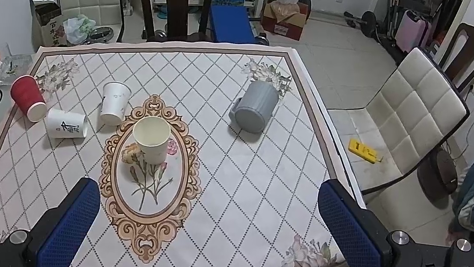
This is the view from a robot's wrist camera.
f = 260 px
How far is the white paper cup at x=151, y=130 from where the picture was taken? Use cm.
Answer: roughly 50.5 cm
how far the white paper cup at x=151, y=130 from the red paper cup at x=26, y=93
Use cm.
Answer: roughly 37.1 cm
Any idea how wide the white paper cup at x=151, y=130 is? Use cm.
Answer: roughly 6.3 cm
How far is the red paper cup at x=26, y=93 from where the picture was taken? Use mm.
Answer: roughly 560 mm
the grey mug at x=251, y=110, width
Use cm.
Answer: roughly 8.3 cm
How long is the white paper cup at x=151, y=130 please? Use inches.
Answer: roughly 3.9 in
